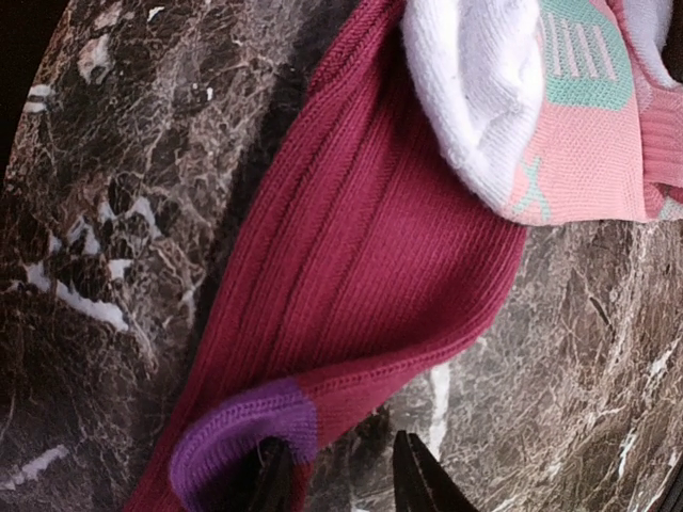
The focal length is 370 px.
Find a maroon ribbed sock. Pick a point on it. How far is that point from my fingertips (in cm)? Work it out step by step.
Where the fingertips would meet: at (341, 451), depth ≈ 9.2 cm
Maroon ribbed sock: at (370, 269), depth ≈ 8.9 cm
Ahead = object depth - fingertip depth = 8.9 - 9.2 = -0.3 cm
Right of the fingertips ≈ 0.7 cm
Down from the fingertips ≈ -5.1 cm
Distance = √(ahead² + right² + down²) = √((-0.3)² + 0.7² + (-5.1)²) = 5.2 cm
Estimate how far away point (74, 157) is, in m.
0.084
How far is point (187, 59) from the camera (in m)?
0.086
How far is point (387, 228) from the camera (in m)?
0.088
